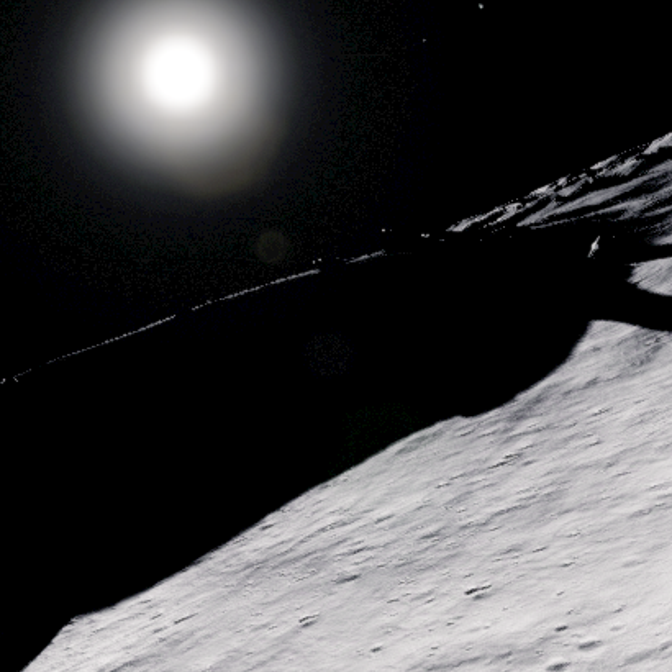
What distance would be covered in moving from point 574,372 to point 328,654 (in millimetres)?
29851

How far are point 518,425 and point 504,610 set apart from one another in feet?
63.5

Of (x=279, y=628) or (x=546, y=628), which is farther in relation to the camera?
(x=279, y=628)

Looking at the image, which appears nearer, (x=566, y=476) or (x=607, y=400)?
(x=566, y=476)

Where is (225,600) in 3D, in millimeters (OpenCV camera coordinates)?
(-5534, 12809, 26345)

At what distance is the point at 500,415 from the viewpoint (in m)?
37.6

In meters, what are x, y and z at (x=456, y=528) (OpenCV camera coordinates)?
(4.89, 7.95, 23.11)

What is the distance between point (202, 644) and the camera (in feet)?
72.5

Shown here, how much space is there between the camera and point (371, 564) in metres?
22.8

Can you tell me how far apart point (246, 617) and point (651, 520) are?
15.9 meters

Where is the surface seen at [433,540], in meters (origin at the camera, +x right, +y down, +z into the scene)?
(3.89, 8.35, 22.84)

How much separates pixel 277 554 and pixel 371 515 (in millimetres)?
5642

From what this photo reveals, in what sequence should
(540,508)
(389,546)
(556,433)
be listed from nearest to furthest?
(540,508)
(389,546)
(556,433)

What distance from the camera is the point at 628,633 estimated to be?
43.2 feet

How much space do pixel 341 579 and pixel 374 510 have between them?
281 inches

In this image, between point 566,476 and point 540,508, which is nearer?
point 540,508

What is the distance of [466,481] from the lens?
28315mm

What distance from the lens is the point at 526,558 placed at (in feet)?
60.8

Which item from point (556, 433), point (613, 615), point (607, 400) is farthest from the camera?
point (607, 400)

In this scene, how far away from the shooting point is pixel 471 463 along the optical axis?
3078cm

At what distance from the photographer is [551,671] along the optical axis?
12980 millimetres

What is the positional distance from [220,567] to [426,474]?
535 inches

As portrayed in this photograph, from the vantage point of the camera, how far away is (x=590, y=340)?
46.0m
